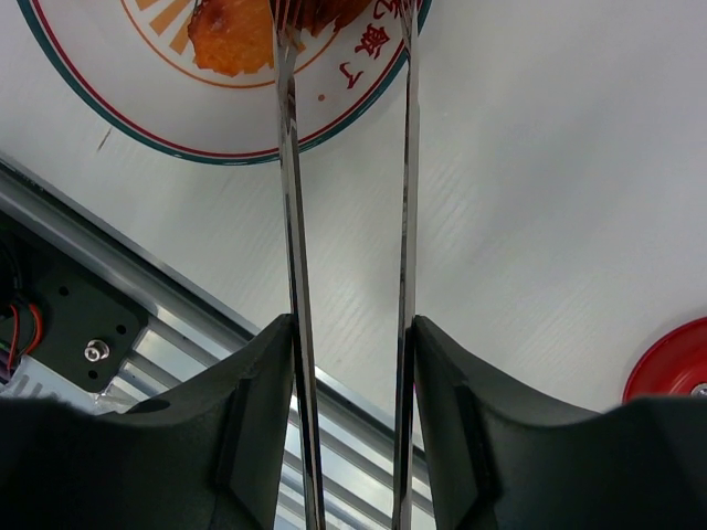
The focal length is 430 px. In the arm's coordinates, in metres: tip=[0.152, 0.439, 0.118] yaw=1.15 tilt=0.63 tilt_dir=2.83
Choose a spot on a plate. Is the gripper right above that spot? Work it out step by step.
Plate: at (124, 52)
Spot straight below the gripper: (369, 260)
Offset right in the image: about -0.122 m
Offset up in the image: about 0.111 m
Image right, in the arm's axes = (cos(yaw), sin(yaw)) = (cos(1.15), sin(1.15)) = (0.408, 0.913)
Image up, in the arm's axes = (-sin(yaw), cos(yaw)) = (-0.913, 0.408)
Move = offset right * image right + offset up * image up = -0.122 * (0.408, 0.913) + 0.111 * (-0.913, 0.408) = (-0.151, -0.066) m
New position = tip + move = (0.152, 0.439) + (-0.151, -0.066) = (0.001, 0.373) m
Distance to move = sqrt((-0.151)^2 + (-0.066)^2) = 0.165 m
Lined up (within 0.02 m)? 0.165 >= 0.02, so no
